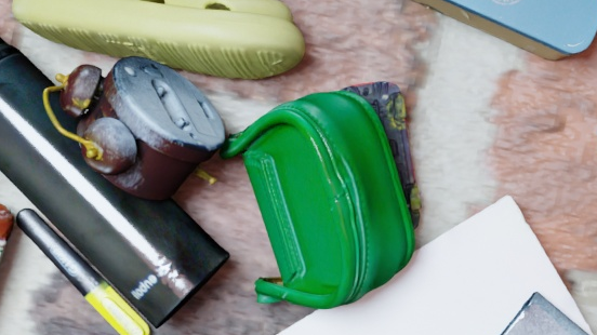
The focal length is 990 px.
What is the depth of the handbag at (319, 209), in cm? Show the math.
Edge pixels: (319, 92), (319, 308)
Physical size ≈ 13.7 cm
Size in the image = 308 − 92 = 216 px
Distance from the camera = focal length × physical size ÷ size in the image = 990 × 13.7 ÷ 216 = 62.8 cm
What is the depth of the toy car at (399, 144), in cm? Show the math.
Edge pixels: (345, 87), (416, 227)
Physical size ≈ 10.5 cm
Size in the image = √((416 − 345)² + (227 − 87)²) = 157 px
Distance from the camera = focal length × physical size ÷ size in the image = 990 × 10.5 ÷ 157 = 66.2 cm
